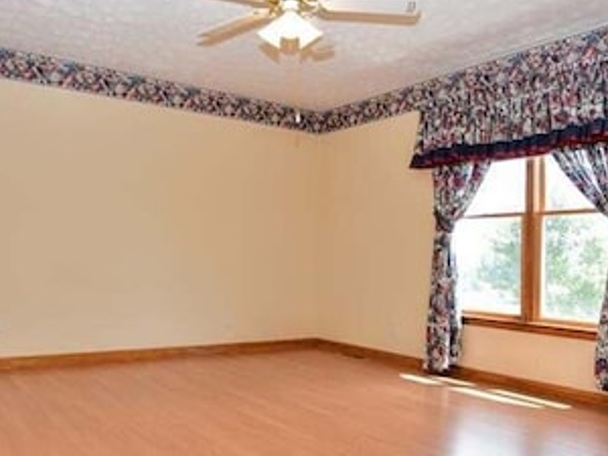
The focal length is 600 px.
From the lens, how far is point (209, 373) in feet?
15.9

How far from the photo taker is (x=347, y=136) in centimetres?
643

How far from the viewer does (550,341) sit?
15.1 feet

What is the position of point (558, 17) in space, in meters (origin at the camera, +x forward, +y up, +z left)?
(4.13, 1.39, -1.66)

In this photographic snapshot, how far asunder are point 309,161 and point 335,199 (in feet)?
1.71

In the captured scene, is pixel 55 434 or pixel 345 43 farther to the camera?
pixel 345 43

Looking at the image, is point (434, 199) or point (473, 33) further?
point (434, 199)

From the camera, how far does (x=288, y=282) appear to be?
6.43m

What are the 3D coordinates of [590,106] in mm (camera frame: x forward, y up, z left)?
(4330, 835, -1962)

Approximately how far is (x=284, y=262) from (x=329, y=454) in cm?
353

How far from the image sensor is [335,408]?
392 cm

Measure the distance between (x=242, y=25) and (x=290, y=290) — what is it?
373cm

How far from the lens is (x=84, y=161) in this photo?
16.6ft

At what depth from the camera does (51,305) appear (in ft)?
15.9

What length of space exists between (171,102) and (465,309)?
326 cm

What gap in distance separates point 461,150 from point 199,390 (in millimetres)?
2870

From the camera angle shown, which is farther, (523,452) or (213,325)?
(213,325)

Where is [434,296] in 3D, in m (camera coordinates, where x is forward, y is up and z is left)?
(5.22, -0.60, -1.10)

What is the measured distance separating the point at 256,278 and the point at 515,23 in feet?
11.0

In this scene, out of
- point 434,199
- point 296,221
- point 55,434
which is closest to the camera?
point 55,434

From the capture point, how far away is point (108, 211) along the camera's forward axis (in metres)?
5.18

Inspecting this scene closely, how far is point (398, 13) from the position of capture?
293 centimetres

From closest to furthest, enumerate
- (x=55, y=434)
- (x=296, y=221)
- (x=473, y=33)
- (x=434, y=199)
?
(x=55, y=434), (x=473, y=33), (x=434, y=199), (x=296, y=221)
